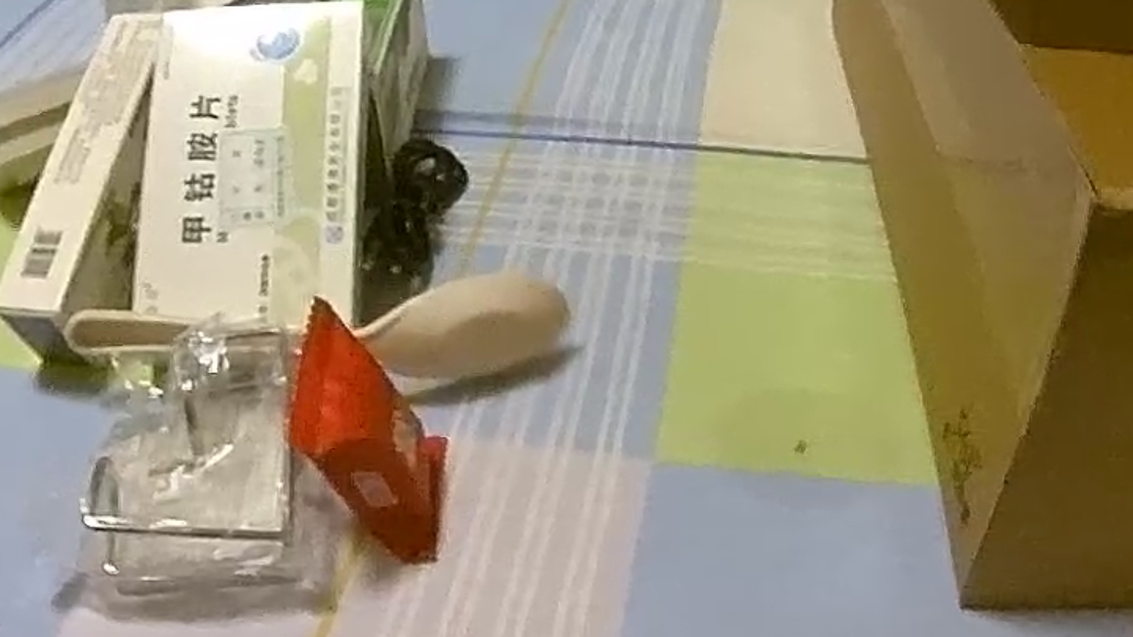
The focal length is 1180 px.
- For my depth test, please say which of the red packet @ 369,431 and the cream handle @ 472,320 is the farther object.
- the cream handle
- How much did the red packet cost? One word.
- Unknown
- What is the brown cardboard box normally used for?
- It is normally used for storing or shipping things.
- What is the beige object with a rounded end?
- It looks like a spoon.
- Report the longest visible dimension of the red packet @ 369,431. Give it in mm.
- 61mm
